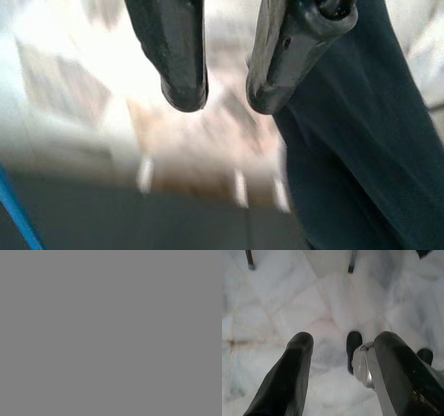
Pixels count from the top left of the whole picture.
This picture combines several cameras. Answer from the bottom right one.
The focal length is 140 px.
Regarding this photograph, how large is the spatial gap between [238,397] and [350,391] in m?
0.522

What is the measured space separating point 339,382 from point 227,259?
28.90 inches

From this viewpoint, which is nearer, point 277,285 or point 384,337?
point 384,337

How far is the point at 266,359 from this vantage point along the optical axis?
63.8cm

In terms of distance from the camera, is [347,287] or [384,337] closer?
[384,337]

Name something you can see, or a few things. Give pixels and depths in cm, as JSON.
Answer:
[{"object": "marble floor", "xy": [291, 301], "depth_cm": 62.1}]

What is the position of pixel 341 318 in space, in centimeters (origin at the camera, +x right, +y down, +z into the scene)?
(2.9, -7.3, 62.1)

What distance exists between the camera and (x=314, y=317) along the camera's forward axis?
0.623 metres

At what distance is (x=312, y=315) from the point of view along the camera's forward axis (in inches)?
24.52

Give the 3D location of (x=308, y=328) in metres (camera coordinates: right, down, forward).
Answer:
(-0.115, -0.029, 0.626)

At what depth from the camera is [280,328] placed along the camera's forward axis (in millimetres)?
629

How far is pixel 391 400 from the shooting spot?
8.0cm

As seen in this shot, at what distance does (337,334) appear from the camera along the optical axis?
0.624m

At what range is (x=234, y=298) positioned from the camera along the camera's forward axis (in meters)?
0.620

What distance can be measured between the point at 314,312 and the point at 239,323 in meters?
0.342

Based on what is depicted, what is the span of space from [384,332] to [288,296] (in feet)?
1.953

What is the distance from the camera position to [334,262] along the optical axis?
23.90 inches
